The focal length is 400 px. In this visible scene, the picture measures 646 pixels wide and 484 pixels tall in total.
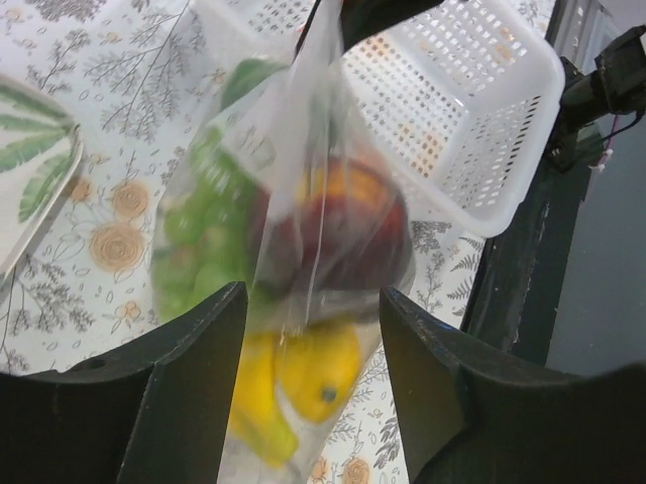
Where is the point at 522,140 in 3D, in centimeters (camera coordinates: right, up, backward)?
(20.9, 10.6, -39.5)

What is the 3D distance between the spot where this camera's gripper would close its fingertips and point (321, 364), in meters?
0.057

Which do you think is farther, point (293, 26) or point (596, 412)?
point (293, 26)

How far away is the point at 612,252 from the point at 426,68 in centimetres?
38.3

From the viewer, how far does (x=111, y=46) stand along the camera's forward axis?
34.7 cm

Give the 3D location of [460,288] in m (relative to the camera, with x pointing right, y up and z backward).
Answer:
(0.163, -0.048, -0.442)

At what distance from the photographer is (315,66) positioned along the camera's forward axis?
0.175 meters

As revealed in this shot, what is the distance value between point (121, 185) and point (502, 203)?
13.01 inches

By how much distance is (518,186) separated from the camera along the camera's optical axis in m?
0.364

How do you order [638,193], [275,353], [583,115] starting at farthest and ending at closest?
[638,193], [583,115], [275,353]

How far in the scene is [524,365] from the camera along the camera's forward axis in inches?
3.02

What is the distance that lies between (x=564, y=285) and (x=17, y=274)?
59.0 centimetres

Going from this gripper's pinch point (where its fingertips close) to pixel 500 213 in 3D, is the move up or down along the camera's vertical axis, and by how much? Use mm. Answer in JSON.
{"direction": "up", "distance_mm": 47}

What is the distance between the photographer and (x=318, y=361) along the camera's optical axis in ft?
0.625

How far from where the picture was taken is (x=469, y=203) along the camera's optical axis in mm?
388

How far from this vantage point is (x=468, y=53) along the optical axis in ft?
1.497

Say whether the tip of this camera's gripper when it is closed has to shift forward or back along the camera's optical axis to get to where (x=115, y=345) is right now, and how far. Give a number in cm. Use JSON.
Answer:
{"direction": "forward", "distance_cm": 15.0}

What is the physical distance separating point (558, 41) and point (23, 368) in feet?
2.675

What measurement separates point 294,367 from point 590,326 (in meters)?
0.500

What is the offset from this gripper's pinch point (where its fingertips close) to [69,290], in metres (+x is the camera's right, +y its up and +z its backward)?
(-0.184, -0.016, -0.146)

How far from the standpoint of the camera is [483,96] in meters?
0.477

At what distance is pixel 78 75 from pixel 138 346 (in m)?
0.337

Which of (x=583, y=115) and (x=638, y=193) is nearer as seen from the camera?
(x=583, y=115)

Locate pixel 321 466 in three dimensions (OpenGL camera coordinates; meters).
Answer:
(0.006, -0.192, -0.341)

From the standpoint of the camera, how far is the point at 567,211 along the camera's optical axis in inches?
21.60

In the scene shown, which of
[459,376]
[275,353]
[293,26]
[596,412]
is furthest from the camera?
[293,26]

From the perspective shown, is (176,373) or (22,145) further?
(22,145)
